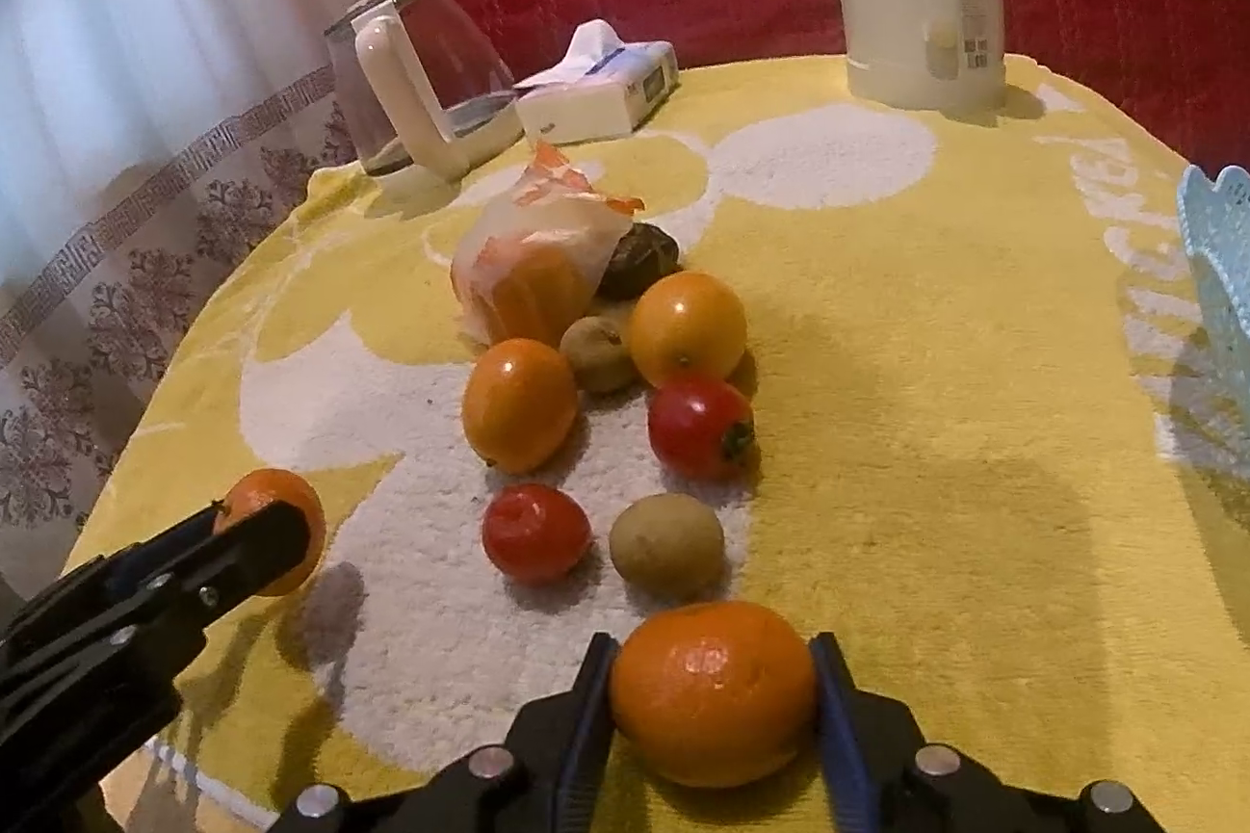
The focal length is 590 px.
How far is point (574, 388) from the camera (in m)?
0.181
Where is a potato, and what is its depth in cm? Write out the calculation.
Pixel: (666, 543)
Edge pixels: (609, 559), (725, 540)
Apparent size = √((725 - 609)² + (559 - 540)²) = 118 px
Real size ≈ 2.8 cm
Depth = focal length · real size / apparent size = 590 · 2.8 / 118 = 14.0 cm
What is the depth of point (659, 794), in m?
0.117
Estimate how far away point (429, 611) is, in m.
0.160
